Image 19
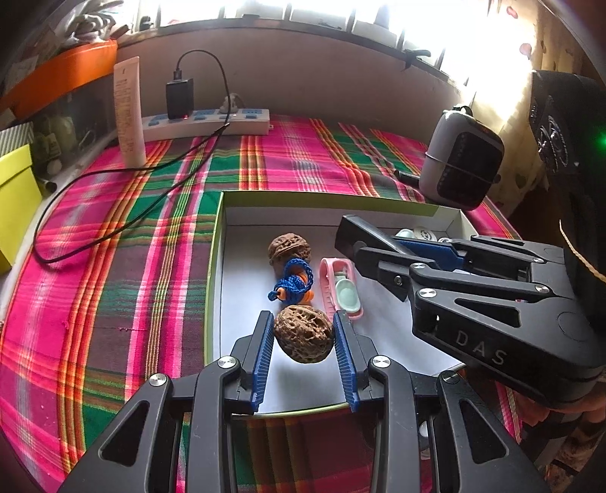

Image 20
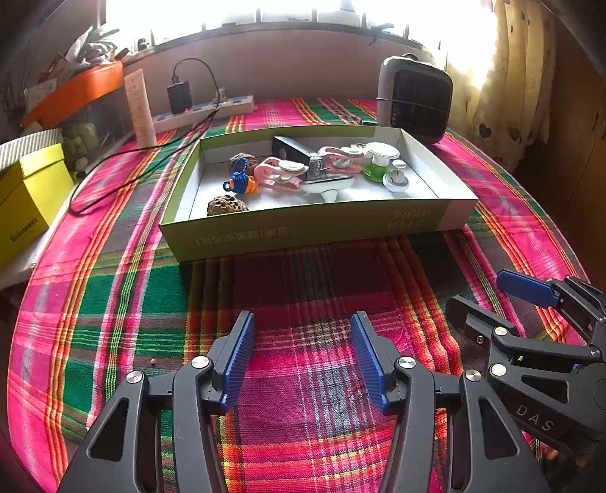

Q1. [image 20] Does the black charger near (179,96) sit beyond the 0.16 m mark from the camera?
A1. Yep.

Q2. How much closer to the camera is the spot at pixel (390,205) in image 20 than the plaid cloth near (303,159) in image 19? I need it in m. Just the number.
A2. 0.144

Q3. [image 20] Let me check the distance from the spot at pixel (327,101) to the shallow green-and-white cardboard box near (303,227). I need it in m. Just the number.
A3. 0.475

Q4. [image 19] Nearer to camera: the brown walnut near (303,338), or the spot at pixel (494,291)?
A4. spot at pixel (494,291)

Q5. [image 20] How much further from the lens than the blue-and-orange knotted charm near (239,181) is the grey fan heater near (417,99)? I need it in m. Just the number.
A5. 0.060

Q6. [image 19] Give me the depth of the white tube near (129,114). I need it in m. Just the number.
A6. 0.175

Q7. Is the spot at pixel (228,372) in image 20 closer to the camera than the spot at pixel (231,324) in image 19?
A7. Yep.

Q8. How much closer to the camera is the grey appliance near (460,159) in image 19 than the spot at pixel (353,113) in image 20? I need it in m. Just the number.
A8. 0.168

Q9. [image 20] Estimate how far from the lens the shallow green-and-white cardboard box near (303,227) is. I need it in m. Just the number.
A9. 0.147

